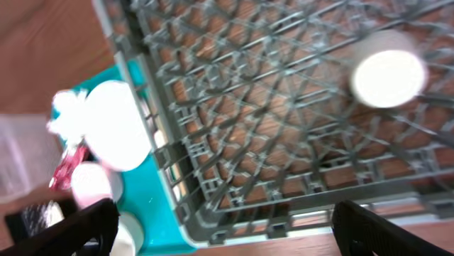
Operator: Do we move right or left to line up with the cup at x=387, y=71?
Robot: right
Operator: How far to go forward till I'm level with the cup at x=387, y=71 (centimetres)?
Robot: 14.0
